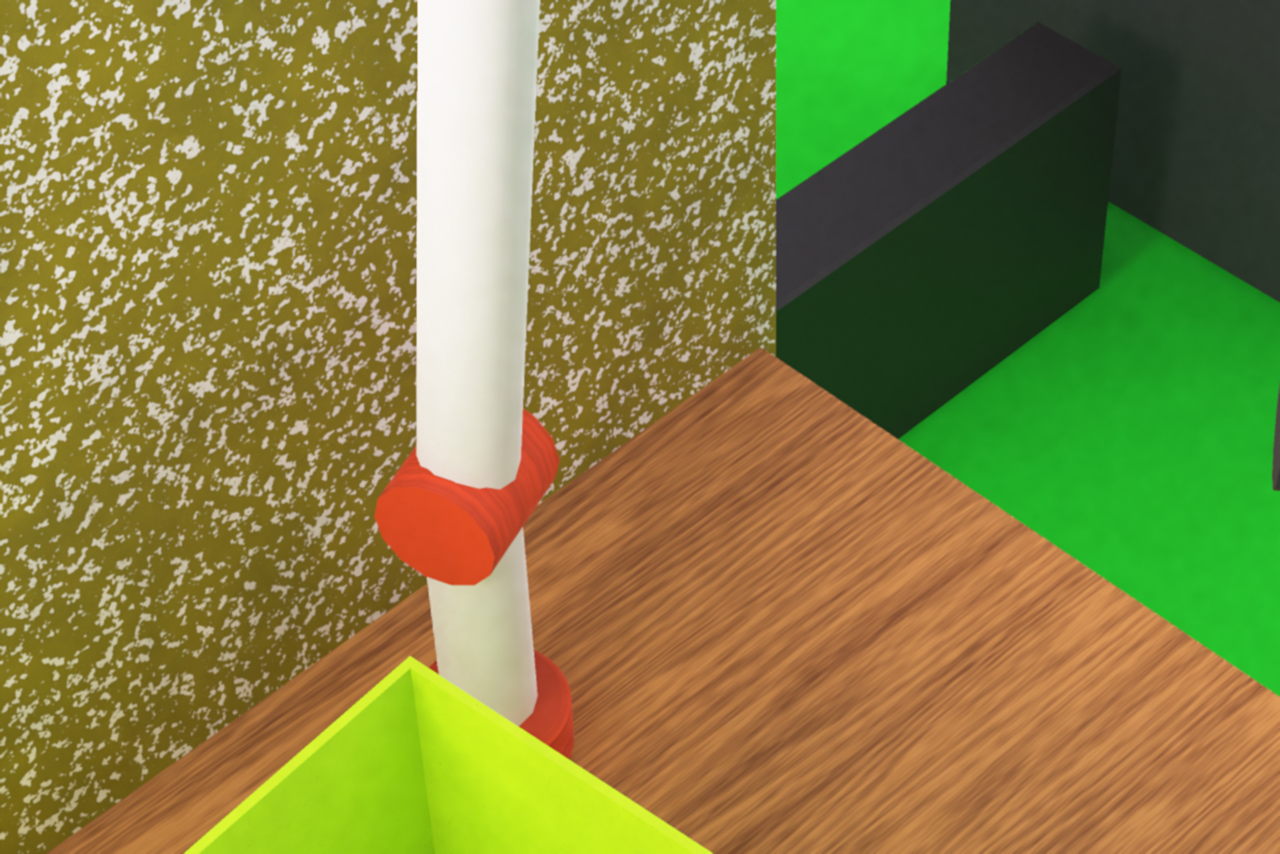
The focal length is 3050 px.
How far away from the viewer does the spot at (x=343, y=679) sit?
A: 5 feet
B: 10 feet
A: 5 feet
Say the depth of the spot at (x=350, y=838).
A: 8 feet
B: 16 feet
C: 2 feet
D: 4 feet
D: 4 feet
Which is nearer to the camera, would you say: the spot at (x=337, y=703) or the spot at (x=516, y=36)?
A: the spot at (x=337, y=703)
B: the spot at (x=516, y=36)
B: the spot at (x=516, y=36)
